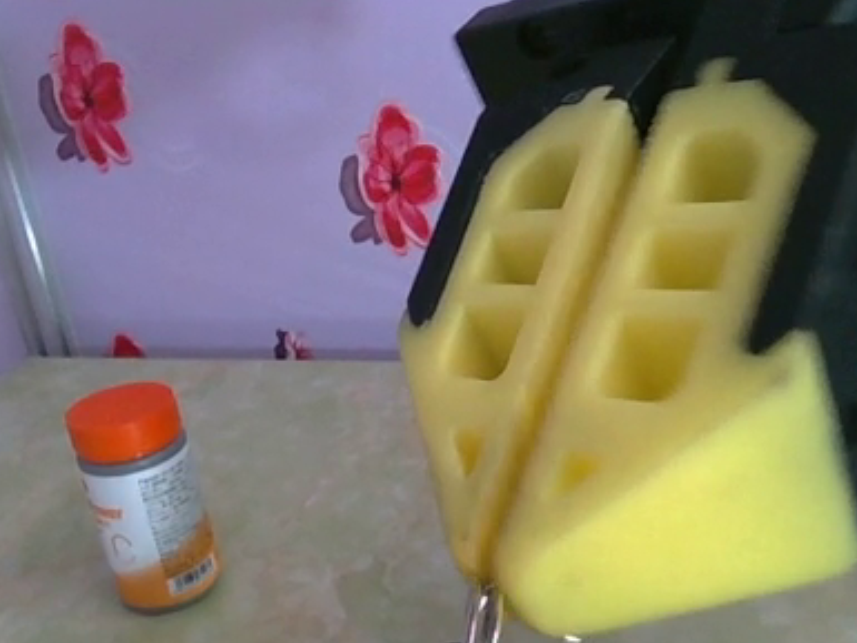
What's the minimum gripper opening that fits around the bottle at <125, 430>?
=> About 51 millimeters
What's the range from the camera to the bottle at <125, 430>?
=> About 404 millimeters
What is the real-world size of the bottle at <125, 430> at its longest?
=> About 114 millimeters
